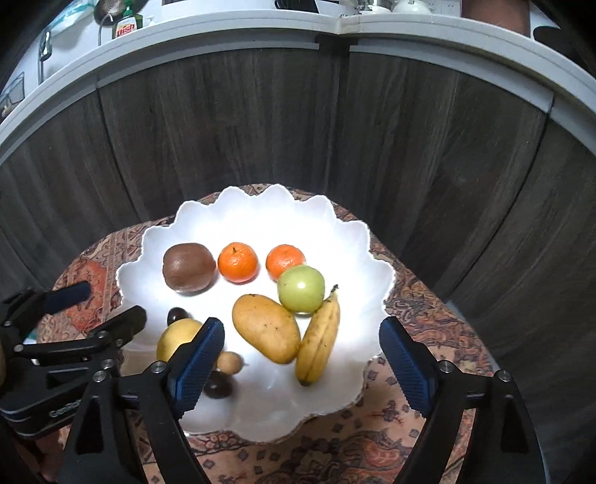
How far is the green apple at x=301, y=287 from where the picture was taken, in cm? Round it. 21 cm.
Depth to the brown kiwi-like fruit at x=189, y=266, please. (Unit: cm) Round it. 22 cm.
For this image, determine the depth of the white scalloped plate at x=238, y=208. (Unit: cm) Round it. 29 cm.
In this image, is the yellow lemon at x=177, y=337 over 25 cm away from the camera? Answer yes or no. No.
